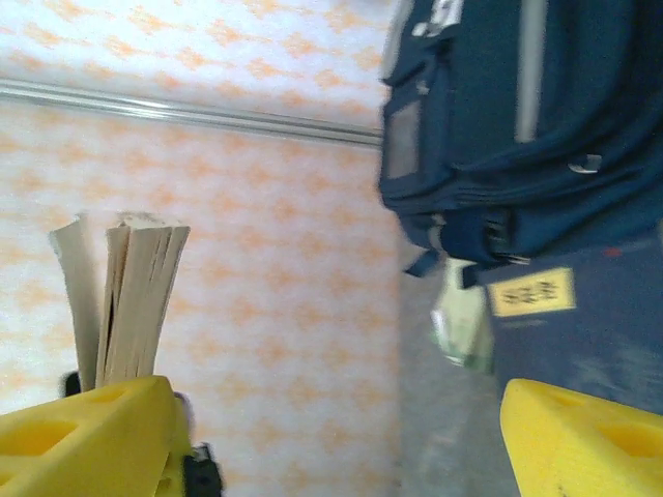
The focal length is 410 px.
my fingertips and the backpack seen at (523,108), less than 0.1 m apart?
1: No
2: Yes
1: No
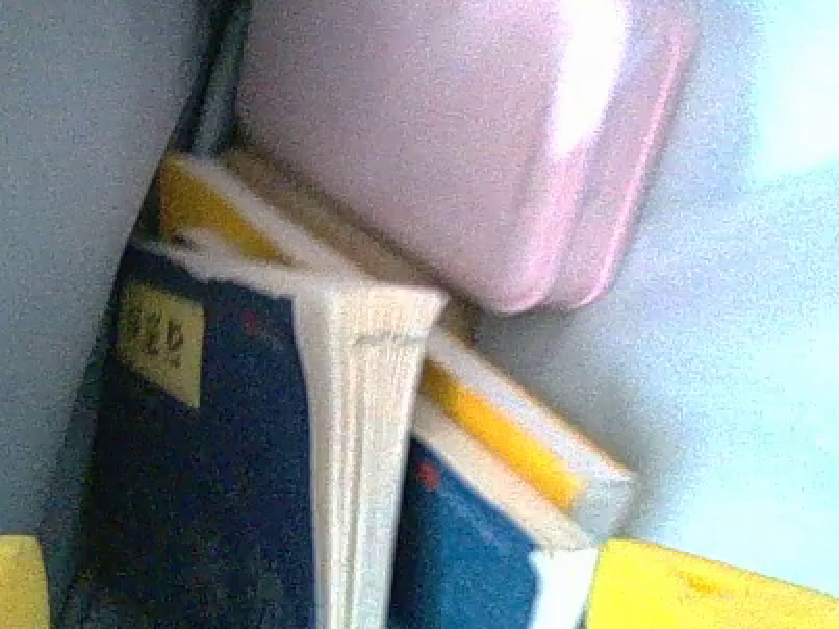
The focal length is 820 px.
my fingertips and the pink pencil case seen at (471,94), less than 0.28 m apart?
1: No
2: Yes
2: Yes
